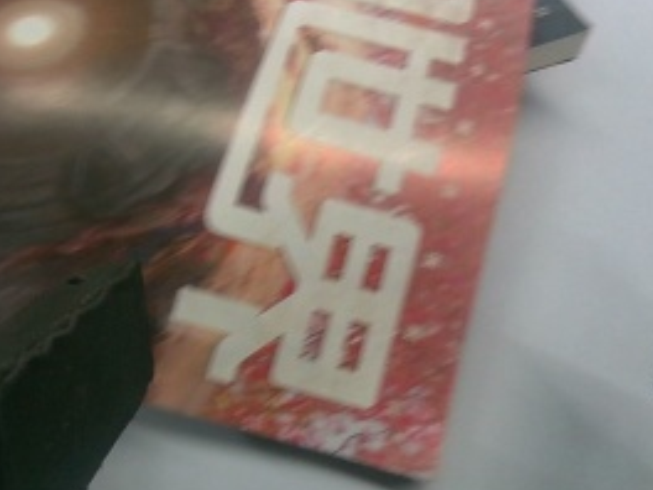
**Question:** If you measured from the camera, how much farther would point x=594, y=18 be than point x=127, y=360? [centimetres] Tell me briefly.
**Answer:** Just about 8.2 cm.

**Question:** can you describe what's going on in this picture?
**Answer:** a glossy, mostly red and brown book or magazine with large cream-coloured east asian characters lies at an angle on a pale surface. a dark, rough-edged piece, probably part of the gripper, pokes in at the lower left, and the corner of another dark-covered object shows at the top right. the picture is a bit blurry, with light glaring off the cover.

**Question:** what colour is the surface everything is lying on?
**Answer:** the surface is a pale greyish white.

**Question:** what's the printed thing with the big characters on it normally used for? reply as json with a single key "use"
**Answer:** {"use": "reading"}

**Question:** Tell me how far into the scene point x=627, y=112 sits, measured from the camera. [centimetres] Tell me briefly.
**Answer:** Around 14.7 cm.

